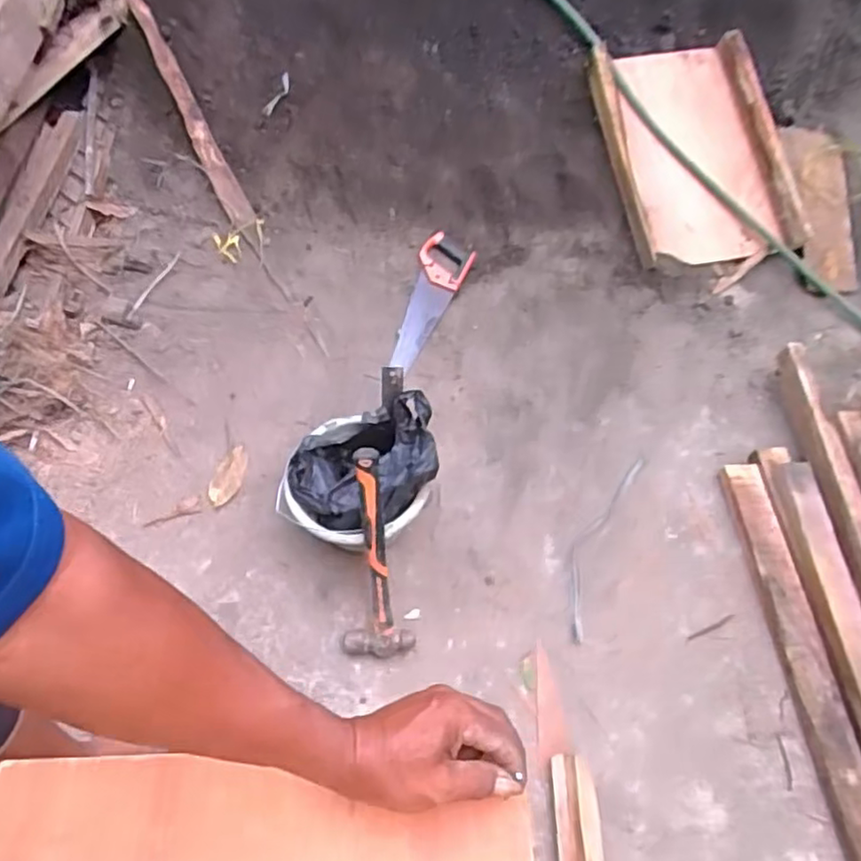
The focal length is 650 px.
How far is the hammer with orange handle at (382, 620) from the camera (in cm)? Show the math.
Opposite edges: (374, 448), (361, 656)
Actual size ≈ 33.8 cm
Size in pixels = sqrt((374 - 361)^2 + (656 - 448)^2) = 208 px
Depth = focal length * actual size / size in pixels = 650 * 33.8 / 208 = 105.6 cm
